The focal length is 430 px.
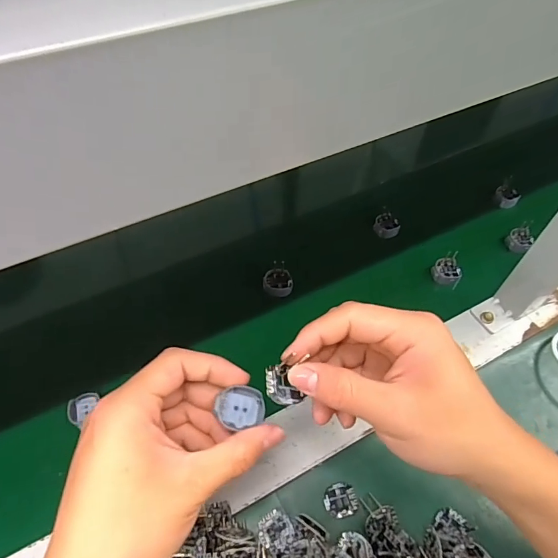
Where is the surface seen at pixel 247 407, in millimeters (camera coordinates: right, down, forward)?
(-18, 74, 249)

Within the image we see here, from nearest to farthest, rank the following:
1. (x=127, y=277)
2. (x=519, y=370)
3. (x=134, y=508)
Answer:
(x=134, y=508)
(x=519, y=370)
(x=127, y=277)

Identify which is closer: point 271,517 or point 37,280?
point 271,517

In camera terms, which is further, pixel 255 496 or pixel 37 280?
pixel 37 280

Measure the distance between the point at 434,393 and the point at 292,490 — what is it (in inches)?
6.30

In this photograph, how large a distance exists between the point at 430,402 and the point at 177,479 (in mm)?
129

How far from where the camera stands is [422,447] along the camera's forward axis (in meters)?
0.213

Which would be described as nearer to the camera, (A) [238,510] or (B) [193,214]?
(A) [238,510]

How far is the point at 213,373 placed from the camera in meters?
0.243

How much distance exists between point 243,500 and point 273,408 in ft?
0.231

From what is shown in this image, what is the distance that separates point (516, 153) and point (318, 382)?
0.554 metres

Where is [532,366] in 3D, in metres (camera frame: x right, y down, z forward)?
(0.220, 0.076, 0.375)

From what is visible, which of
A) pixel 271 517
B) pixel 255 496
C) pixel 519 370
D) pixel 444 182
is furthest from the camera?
pixel 444 182

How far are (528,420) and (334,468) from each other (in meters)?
0.167

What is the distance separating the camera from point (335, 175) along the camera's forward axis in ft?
4.219

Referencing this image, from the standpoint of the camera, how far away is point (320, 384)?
8.92 inches

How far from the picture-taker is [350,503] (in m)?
0.315

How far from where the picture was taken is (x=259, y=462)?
0.333 m

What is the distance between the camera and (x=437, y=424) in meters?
0.210

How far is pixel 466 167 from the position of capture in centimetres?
70.7

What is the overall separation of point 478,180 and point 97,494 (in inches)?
26.99

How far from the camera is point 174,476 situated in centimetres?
20.9

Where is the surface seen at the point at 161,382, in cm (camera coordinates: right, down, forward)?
(-6.1, 5.4, 22.4)
